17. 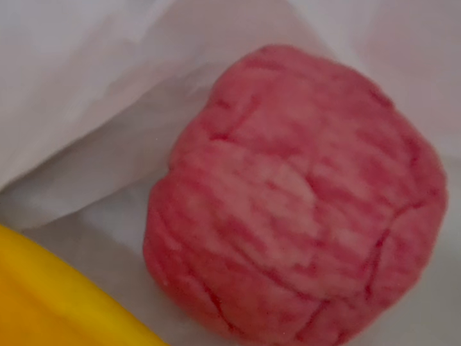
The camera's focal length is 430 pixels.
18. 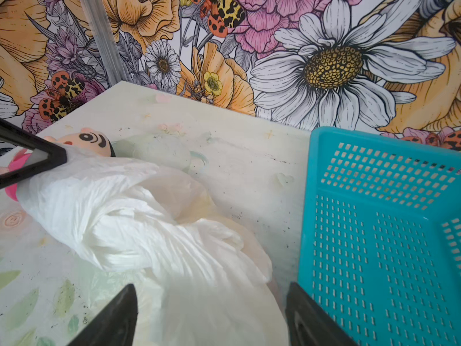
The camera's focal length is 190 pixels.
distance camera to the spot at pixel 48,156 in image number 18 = 174 millimetres
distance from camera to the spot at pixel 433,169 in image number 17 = 108 millimetres
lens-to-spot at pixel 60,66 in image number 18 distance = 482 millimetres
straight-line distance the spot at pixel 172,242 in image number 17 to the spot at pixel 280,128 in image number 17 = 34 millimetres
